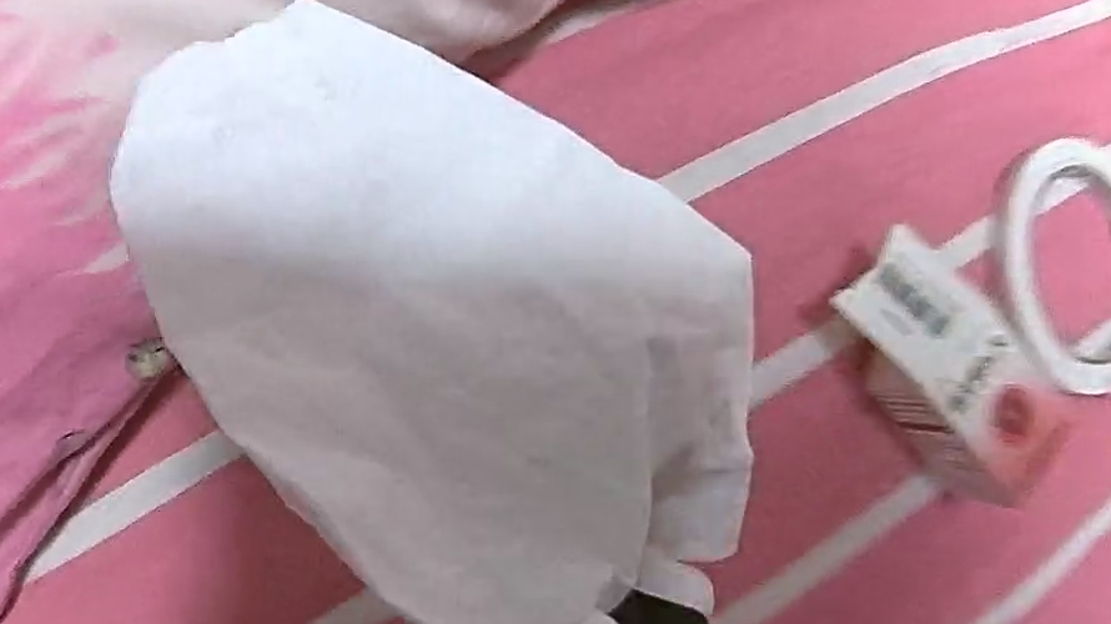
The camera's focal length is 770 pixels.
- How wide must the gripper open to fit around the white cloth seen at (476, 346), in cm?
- Approximately 5.5 centimetres
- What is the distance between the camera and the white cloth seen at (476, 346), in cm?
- Approximately 8.3 centimetres
